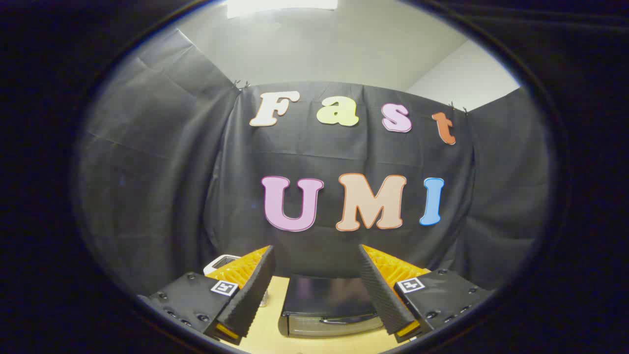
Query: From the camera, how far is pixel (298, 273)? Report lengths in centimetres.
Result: Approx. 70.5 centimetres.
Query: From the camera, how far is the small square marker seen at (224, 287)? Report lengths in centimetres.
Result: Approx. 5.8 centimetres.
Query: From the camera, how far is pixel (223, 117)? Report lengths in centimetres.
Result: Approx. 75.4 centimetres.
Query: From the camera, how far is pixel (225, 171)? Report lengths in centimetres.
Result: Approx. 74.9 centimetres.
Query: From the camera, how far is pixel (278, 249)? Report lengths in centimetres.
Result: Approx. 71.9 centimetres.
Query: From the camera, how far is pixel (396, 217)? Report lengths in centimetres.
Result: Approx. 72.1 centimetres.
